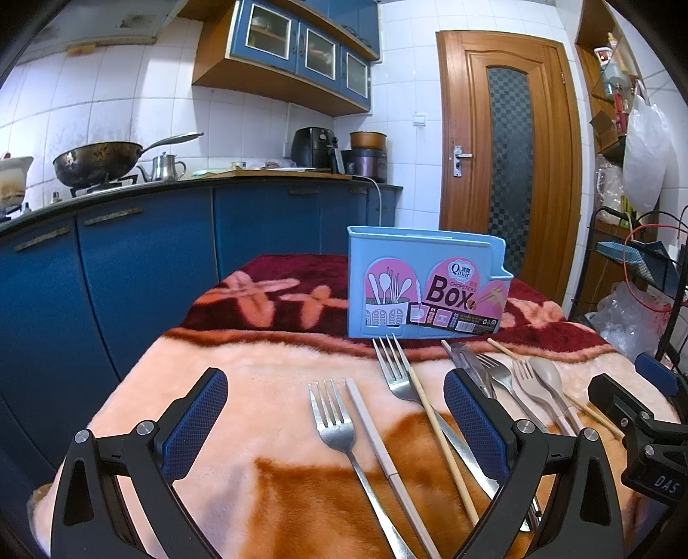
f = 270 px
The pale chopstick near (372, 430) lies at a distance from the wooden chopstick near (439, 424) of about 46 millimetres.
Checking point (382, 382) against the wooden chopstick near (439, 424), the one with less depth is the wooden chopstick near (439, 424).
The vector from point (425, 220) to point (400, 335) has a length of 1447 millimetres.
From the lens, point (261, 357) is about 228 millimetres away.
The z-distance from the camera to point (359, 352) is 242 millimetres.
